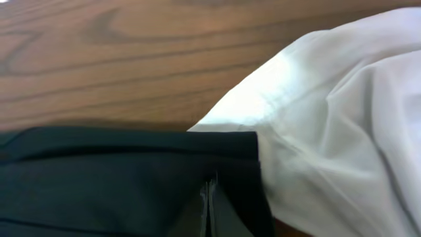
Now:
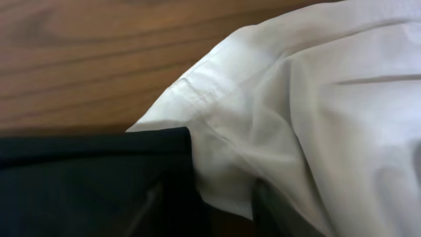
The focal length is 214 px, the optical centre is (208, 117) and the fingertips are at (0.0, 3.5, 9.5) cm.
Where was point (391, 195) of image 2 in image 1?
out of view
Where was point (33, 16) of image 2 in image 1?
[101, 15]
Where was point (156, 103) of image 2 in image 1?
[218, 104]
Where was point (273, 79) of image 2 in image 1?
[351, 87]
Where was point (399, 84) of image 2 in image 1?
out of view
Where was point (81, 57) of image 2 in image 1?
[142, 55]
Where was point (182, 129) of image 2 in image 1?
[252, 133]
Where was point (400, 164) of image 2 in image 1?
out of view
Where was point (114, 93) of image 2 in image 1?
[174, 91]
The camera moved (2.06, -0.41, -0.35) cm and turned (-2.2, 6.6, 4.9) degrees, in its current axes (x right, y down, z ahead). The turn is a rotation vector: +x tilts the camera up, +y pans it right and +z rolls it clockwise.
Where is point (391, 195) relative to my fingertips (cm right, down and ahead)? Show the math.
Match in image 1: out of view, so can't triangulate
Depth by eye ≈ 8.2 cm
Right of the camera = (x - centre x) × depth / focal length = (391 - 208) × 8.2 / 214 = 7.0 cm
Down from the camera = (y - centre y) × depth / focal length = (195 - 117) × 8.2 / 214 = 3.0 cm
Offset = (right, down, depth) - fingertips = (7.0, 3.0, 8.2) - (0.0, 3.5, 9.5) = (7.0, -0.5, -1.3) cm
Between the fingers? no
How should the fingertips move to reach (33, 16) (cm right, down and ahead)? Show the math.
Match in image 1: (101, 15)
Lens distortion: small
Without the rotation = (101, 15) rotated by (2.2, -6.6, -4.9) degrees = (56, 8)
Disparity in x = 56 - 33 = 23 px
Pixels from centre = 56 - 208 = -152 px
Depth = (focal length × move right - pixels from centre × move ahead) / disparity = (214 × 2.06 - (-152) × (-0.35)) / 23 = (440.84 - 53.2) / 23 = 387.64 / 23 = 16.9 cm
Right of the camera ≈ -14.0 cm
Down from the camera ≈ -8.1 cm
Offset = (right, down, depth) - fingertips = (-14.0, -8.1, 16.9) - (0.0, 3.5, 9.5) = (-14.0, -11.6, 7.4) cm
Between the fingers? no
